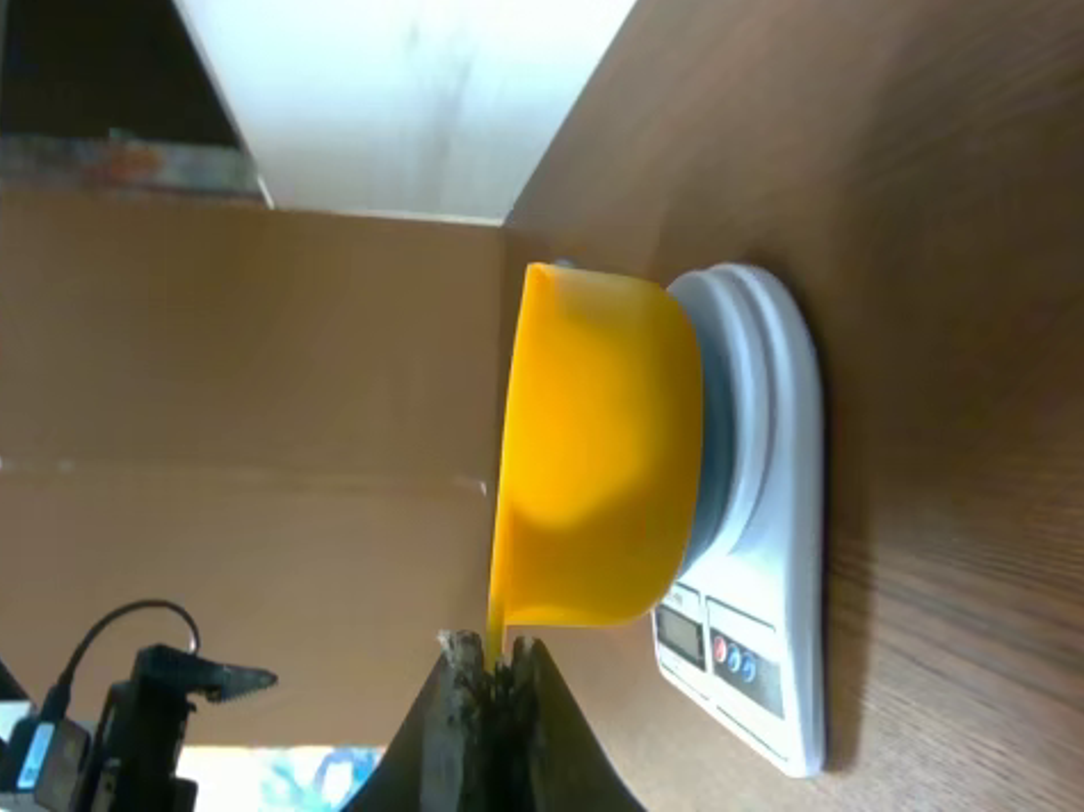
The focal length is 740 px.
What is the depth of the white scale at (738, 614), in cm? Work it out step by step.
Physical size ≈ 21.6 cm
Edges: (738, 265), (738, 735)
Apparent size = 735 - 265 = 470 px
Distance = focal length × physical size / apparent size = 740 × 21.6 / 470 = 34.0 cm
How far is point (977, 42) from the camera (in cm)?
23.7
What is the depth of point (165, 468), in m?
1.09
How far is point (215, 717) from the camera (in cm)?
108.1
